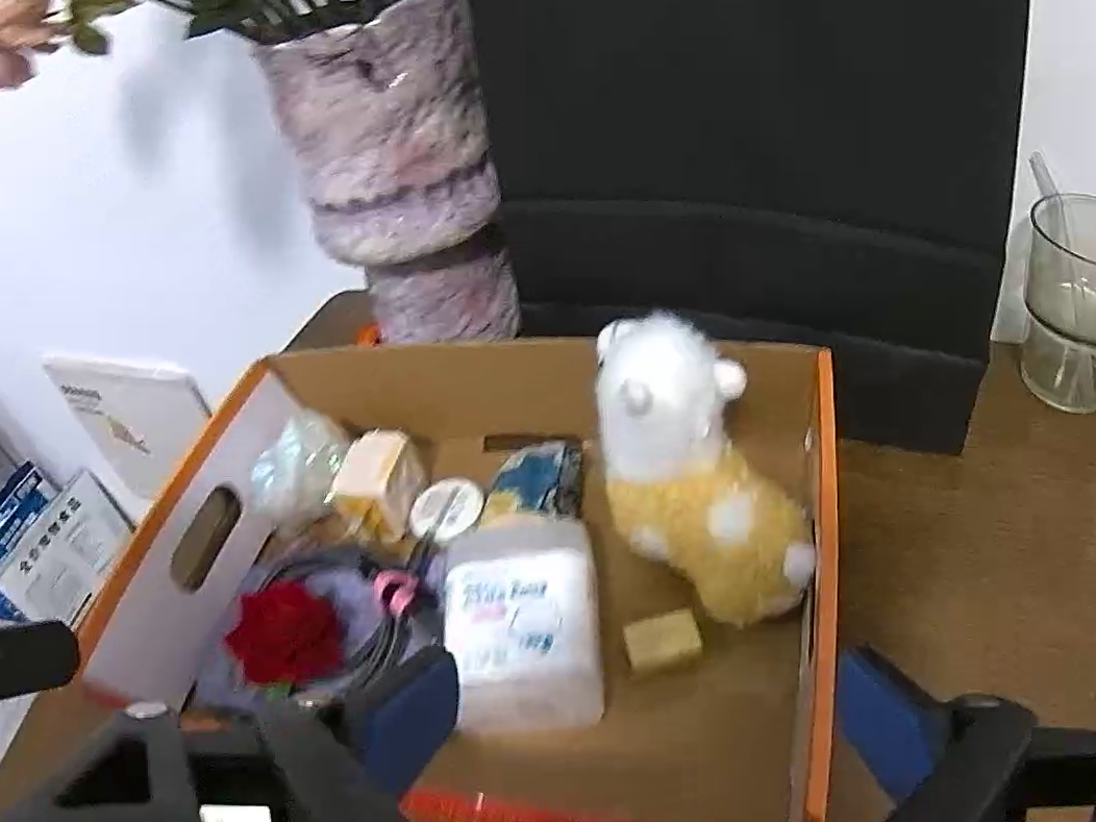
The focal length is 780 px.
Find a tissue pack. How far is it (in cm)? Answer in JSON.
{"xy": [523, 621], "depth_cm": 30.1}
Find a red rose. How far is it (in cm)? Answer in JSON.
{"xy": [284, 632], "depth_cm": 32.5}
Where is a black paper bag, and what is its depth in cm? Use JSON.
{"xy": [742, 100], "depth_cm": 30.4}
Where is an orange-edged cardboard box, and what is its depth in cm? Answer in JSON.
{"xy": [820, 561], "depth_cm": 27.7}
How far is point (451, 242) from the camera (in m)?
0.410
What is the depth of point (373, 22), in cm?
31.5
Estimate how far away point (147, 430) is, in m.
0.932
